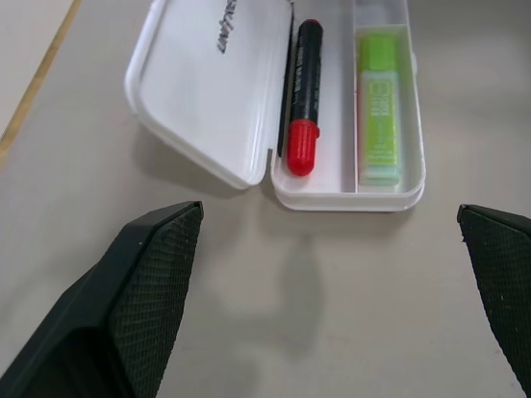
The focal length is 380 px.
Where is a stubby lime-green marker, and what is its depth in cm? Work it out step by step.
Pixel: (378, 120)
Opposite edges: (360, 109), (398, 109)
Apparent size = 398 - 360 = 38 px
Actual size: about 2.4 cm
Distance from the camera = focal length * actual size / apparent size = 380 * 2.4 / 38 = 24.0 cm
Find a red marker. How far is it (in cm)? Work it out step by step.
Pixel: (303, 131)
Opposite edges: (293, 97), (319, 99)
Apparent size = sqrt((319 - 293)^2 + (99 - 97)^2) = 26 px
Actual size: about 1.7 cm
Distance from the camera = focal length * actual size / apparent size = 380 * 1.7 / 26 = 24.8 cm
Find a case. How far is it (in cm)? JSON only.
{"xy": [226, 43], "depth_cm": 20.1}
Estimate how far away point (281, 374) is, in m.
0.179
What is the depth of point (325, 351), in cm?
18.1
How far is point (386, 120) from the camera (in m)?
0.233
